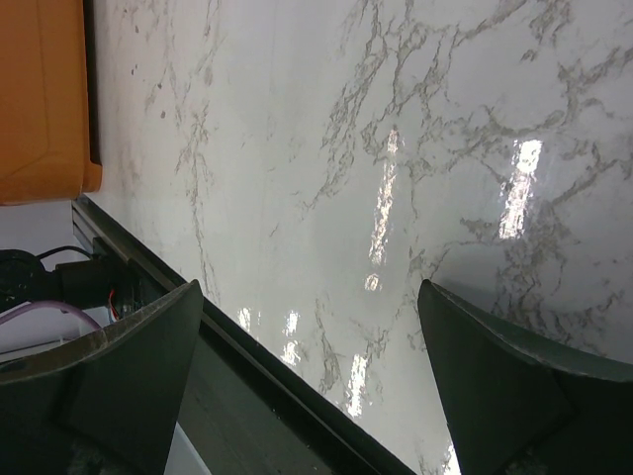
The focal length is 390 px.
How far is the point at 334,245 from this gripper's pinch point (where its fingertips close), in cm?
4.7

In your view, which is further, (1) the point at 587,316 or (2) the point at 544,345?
(1) the point at 587,316

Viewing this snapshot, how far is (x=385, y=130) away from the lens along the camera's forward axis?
160 millimetres

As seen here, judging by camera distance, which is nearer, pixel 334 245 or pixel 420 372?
pixel 420 372

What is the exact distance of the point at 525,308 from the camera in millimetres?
124

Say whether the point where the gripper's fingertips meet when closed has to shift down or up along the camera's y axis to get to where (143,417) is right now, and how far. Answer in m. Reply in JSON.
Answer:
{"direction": "down", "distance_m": 0.025}

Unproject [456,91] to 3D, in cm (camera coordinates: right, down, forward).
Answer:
(5.0, -5.2, 13.5)

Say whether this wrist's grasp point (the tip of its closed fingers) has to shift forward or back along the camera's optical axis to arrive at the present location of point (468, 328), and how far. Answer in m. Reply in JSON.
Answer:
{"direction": "back", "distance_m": 0.047}

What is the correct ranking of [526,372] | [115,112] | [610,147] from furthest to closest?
[115,112] → [610,147] → [526,372]

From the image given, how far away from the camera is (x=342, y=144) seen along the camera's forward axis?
0.589 ft

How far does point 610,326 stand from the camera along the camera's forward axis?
108 millimetres

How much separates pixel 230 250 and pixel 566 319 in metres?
0.207

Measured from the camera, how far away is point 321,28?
7.15 inches

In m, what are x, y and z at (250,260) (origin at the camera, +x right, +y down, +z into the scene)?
(-0.042, 0.015, 0.253)

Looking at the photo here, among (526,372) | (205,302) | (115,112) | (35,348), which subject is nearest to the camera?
(526,372)

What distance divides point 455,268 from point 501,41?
0.077 metres

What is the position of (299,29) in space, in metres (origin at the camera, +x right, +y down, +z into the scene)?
(-0.008, -0.106, 0.194)

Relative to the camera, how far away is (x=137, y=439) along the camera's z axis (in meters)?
0.096

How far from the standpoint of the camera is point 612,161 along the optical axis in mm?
103

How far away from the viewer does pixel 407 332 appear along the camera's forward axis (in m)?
0.162

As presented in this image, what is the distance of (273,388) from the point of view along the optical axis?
25.2 centimetres

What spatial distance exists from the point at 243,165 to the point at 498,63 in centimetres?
16.3

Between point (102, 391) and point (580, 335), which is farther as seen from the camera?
point (580, 335)

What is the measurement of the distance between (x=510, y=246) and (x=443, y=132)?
0.155 ft

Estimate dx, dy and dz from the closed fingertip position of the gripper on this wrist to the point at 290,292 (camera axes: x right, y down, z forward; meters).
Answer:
(-0.012, 0.010, 0.075)

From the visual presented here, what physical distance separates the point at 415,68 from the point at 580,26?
0.054 meters

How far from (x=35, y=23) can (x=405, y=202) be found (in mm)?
506
